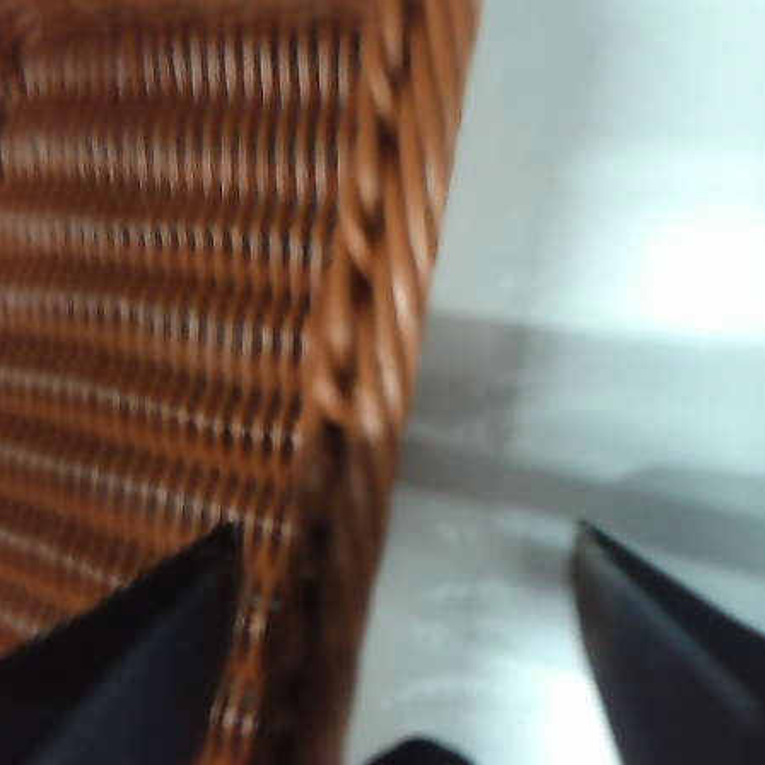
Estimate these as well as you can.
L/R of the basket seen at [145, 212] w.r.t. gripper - Left
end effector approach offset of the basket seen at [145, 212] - 9 cm
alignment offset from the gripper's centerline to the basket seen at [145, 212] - 7 cm to the left, 4 cm up
